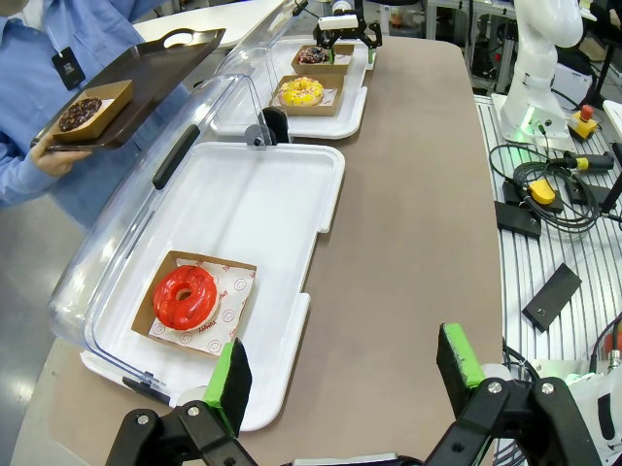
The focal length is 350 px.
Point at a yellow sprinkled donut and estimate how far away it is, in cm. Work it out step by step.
Pixel: (303, 91)
Endpoints: (280, 91), (323, 91)
Size in pixels = 323 − 280 = 43 px
Actual size ≈ 9.0 cm
Depth = focal length × actual size ÷ size in pixels = 350 × 9.0 ÷ 43 = 73.3 cm
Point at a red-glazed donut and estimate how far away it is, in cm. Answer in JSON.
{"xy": [182, 311], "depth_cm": 41.7}
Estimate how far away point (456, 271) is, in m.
0.45
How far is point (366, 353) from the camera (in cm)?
40.2
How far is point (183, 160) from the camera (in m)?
0.35
